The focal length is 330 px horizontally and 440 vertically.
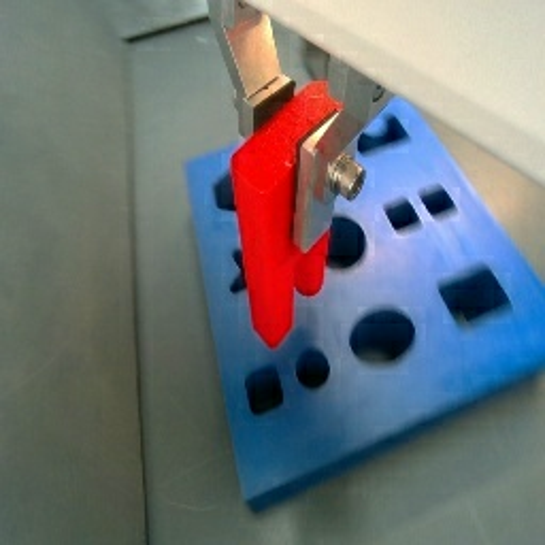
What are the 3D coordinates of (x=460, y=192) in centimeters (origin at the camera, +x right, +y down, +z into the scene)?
(16.2, -5.1, 27.5)

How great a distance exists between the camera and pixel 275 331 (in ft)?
0.607

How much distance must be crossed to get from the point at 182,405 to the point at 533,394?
0.886ft

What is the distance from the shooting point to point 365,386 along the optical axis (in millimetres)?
212

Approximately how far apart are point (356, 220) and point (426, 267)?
0.059 metres

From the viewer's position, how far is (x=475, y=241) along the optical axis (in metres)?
0.253

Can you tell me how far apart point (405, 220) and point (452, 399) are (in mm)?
123

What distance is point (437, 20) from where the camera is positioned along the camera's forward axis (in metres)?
0.062

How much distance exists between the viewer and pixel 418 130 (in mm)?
311

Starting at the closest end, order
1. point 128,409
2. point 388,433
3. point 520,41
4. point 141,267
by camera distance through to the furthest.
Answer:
point 520,41, point 388,433, point 128,409, point 141,267

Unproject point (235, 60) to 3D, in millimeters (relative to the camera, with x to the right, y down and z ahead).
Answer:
(-11, -57, 117)

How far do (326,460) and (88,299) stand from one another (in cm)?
20.7

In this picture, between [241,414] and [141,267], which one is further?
[141,267]

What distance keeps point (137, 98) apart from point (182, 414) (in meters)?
0.345

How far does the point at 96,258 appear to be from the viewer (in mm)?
296

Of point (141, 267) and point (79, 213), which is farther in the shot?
point (141, 267)

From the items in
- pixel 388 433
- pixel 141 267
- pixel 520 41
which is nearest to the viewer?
pixel 520 41

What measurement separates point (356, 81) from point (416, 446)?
0.215 meters

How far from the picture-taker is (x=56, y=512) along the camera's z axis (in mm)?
193

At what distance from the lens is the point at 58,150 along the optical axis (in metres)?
0.319

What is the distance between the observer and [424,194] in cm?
28.1

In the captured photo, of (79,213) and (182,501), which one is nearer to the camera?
(182,501)

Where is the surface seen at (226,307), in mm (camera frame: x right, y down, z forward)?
(-29, 18, 245)
